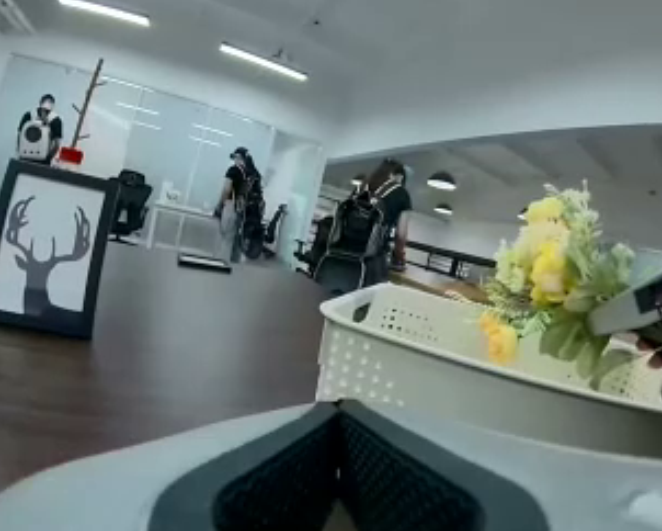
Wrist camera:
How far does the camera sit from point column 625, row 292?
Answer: 20.9cm
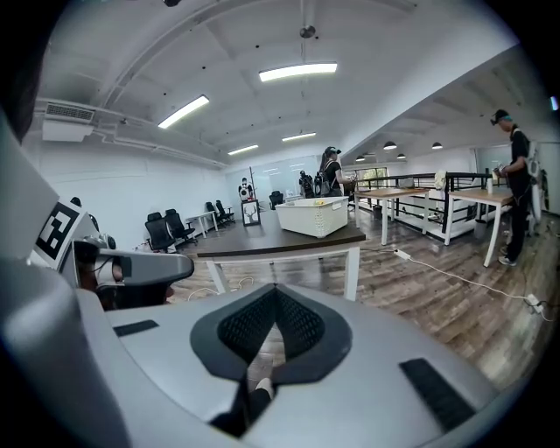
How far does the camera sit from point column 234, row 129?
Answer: 423.8cm
